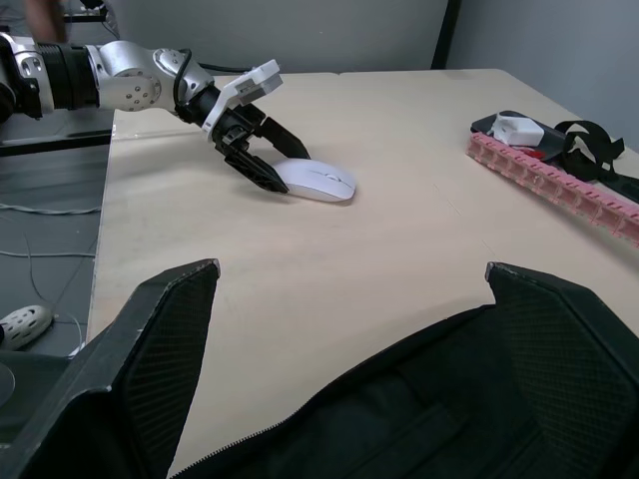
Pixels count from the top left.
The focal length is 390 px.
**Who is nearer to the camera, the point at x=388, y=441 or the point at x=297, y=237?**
The point at x=388, y=441.

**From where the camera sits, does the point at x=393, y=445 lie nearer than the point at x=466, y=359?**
Yes.

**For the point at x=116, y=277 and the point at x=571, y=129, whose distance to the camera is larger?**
The point at x=571, y=129.

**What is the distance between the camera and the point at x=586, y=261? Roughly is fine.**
About 406 mm.

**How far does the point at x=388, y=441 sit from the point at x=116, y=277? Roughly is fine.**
About 257 mm.

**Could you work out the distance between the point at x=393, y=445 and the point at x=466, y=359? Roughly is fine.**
About 84 mm.

